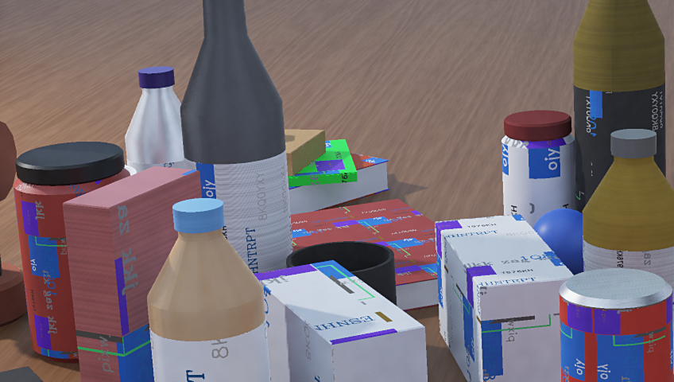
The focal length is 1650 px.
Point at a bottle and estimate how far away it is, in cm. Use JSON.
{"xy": [207, 305], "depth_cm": 95.8}
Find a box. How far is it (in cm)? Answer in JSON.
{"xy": [499, 299], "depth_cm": 108.9}
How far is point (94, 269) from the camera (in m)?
1.017
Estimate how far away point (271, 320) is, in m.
1.088
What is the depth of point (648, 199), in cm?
108.7
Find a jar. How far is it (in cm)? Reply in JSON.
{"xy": [538, 164], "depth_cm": 140.1}
